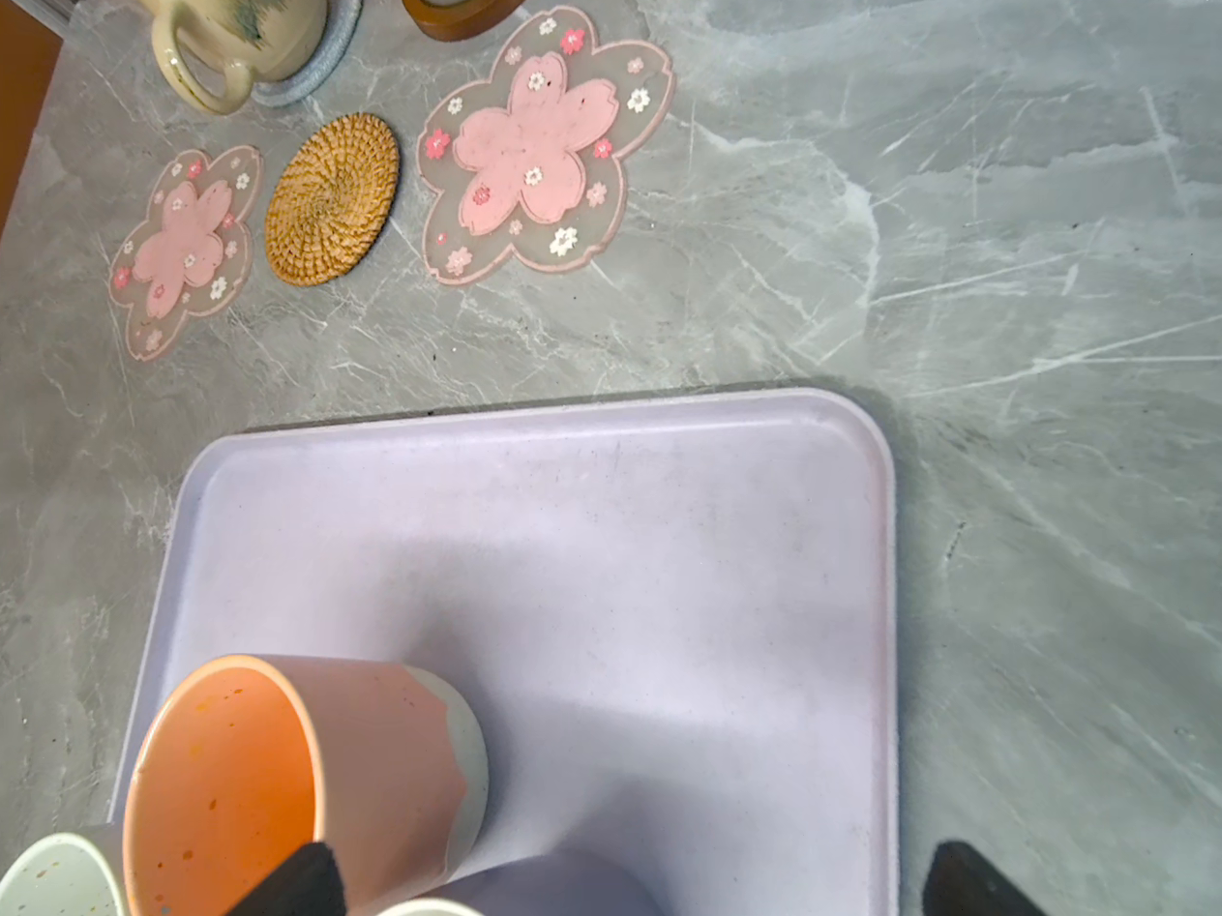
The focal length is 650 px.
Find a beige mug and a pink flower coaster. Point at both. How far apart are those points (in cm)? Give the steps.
Beige mug: at (237, 3), depth ≈ 37.4 cm
Pink flower coaster: at (527, 140), depth ≈ 34.3 cm
Gap in the image plane ≈ 19.4 cm
Depth gap = 37.4 - 34.3 = 3.1 cm
Distance = √(gap in the image plane² + depth gap²) = √(19.4² + 3.1²) = 19.6 cm
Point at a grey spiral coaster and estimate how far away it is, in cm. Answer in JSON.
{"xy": [288, 92], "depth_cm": 43.5}
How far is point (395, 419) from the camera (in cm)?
34.0
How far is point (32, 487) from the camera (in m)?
0.466
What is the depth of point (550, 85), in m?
0.345
